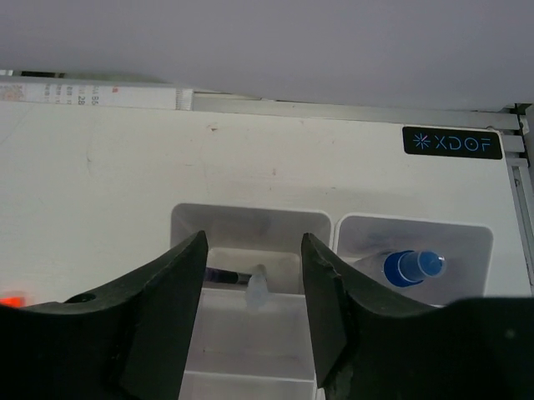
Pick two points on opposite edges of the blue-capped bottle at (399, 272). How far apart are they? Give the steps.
Physical size ~ 2.3 cm
Opposite edges: (398, 251), (401, 286)
Size in the image = sqrt((401 - 398)**2 + (286 - 251)**2) = 35 px
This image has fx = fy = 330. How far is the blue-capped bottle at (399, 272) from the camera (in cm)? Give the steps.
Distance = focal length * physical size / size in the image = 330 * 2.3 / 35 = 21.7 cm
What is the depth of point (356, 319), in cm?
6.5
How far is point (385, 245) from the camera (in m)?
0.23
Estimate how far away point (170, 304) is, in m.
0.10
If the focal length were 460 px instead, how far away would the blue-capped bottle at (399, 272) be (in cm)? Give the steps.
Distance = focal length * physical size / size in the image = 460 * 2.3 / 35 = 30.2 cm
